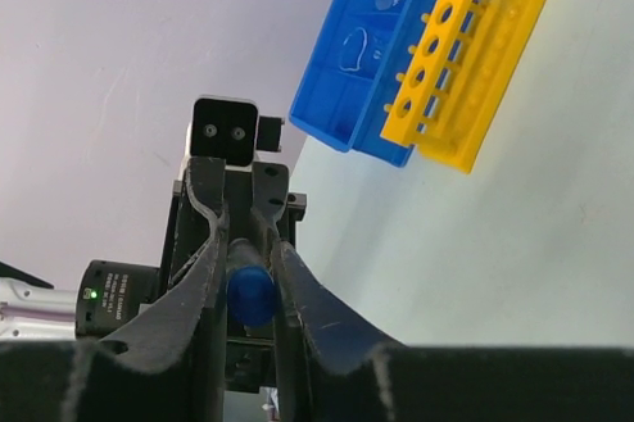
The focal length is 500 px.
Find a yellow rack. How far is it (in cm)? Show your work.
Position in the image: (469, 51)
Endpoints: (425, 14), (519, 56)
Size in the image = √((519 - 425)² + (56 - 14)²) = 103 px
Actual size ≈ 10.4 cm
Distance = focal length · actual size / size in the image = 500 · 10.4 / 103 = 50.5 cm
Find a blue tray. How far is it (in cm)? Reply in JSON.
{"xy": [345, 90], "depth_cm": 74.1}
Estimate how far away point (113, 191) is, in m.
0.851
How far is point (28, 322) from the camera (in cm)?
43.5
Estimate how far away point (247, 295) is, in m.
0.120
